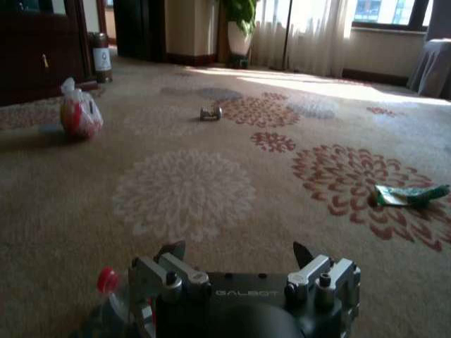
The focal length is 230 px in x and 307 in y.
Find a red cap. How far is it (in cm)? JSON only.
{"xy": [107, 279], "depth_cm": 38.5}
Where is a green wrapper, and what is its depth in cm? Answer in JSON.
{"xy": [413, 196], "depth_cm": 71.1}
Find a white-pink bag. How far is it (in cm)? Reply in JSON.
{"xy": [79, 113], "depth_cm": 86.2}
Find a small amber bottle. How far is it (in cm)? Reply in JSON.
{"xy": [210, 113], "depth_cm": 123.4}
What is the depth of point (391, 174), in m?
0.873
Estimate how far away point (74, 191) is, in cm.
64.6
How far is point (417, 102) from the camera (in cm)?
204.7
